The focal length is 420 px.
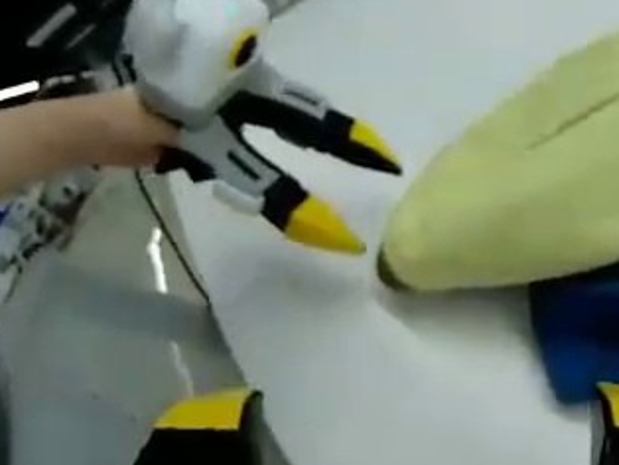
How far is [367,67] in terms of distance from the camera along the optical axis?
56.0 centimetres

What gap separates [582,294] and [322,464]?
15.8 centimetres

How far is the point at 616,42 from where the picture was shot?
16.5cm

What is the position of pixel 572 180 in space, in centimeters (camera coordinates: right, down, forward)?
(10.6, -2.1, 14.6)

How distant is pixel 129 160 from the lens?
0.939 feet

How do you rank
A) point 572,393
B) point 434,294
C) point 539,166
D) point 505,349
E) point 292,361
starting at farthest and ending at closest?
point 292,361 > point 434,294 > point 505,349 > point 539,166 > point 572,393

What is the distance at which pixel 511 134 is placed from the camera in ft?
0.682

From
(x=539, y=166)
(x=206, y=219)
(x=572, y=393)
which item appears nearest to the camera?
(x=572, y=393)

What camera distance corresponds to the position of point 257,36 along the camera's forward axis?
22.4cm

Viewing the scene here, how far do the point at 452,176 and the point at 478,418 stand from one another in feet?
0.431

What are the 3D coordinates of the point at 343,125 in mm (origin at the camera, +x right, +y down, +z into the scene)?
(22, -72, 276)

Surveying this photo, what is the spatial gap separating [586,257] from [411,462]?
0.410 ft

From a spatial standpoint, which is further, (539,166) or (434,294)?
(434,294)

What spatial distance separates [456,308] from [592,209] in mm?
102

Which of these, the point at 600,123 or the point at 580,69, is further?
the point at 580,69

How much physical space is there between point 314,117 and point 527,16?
34.7 centimetres

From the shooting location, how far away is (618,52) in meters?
0.159

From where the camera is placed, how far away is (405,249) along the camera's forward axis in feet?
0.695

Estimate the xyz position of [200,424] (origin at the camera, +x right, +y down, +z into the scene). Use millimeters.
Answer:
(-30, 47, 96)

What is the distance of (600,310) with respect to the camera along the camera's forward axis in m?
0.132

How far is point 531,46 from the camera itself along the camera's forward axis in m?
0.363

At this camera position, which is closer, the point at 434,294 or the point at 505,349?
the point at 505,349

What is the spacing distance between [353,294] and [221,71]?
0.162 meters
